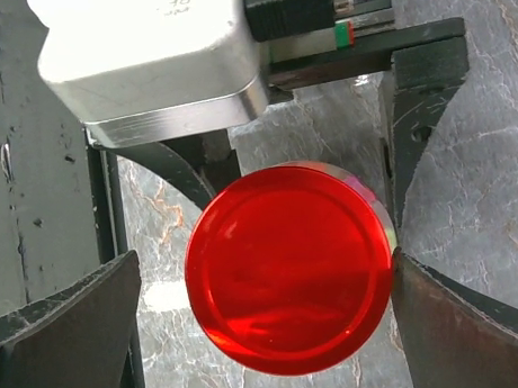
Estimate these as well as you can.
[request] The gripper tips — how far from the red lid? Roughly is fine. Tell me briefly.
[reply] The separation between the fingertips and the red lid measures 17 millimetres.
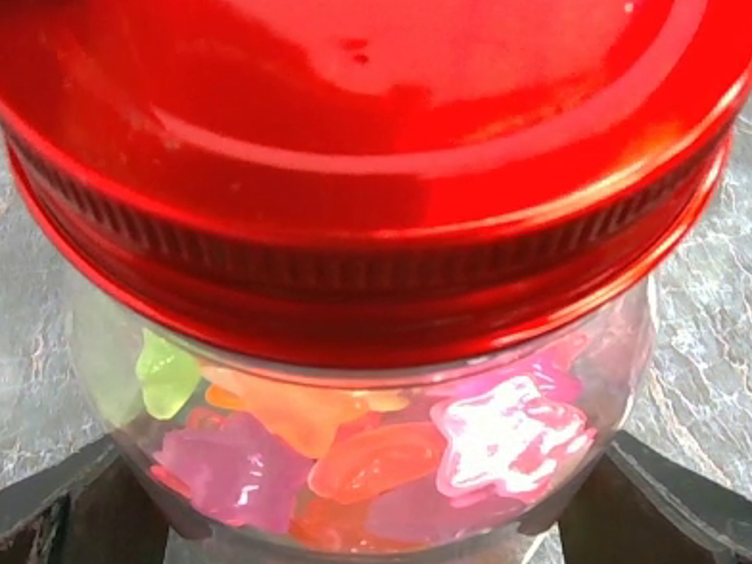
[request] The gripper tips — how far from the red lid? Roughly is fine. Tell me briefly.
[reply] The separation between the fingertips and the red lid measures 107 millimetres.
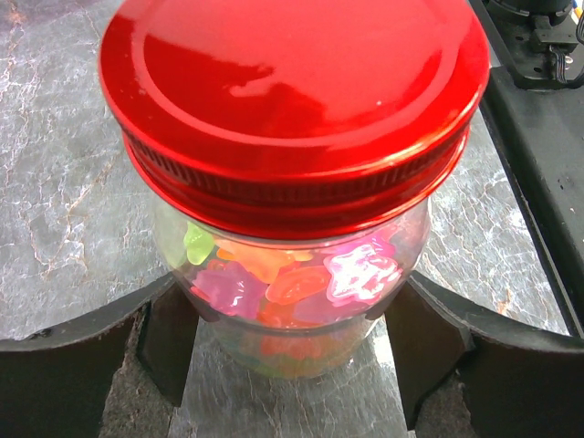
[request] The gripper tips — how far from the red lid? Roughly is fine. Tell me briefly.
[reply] The separation between the fingertips and the red lid measures 107 millimetres.
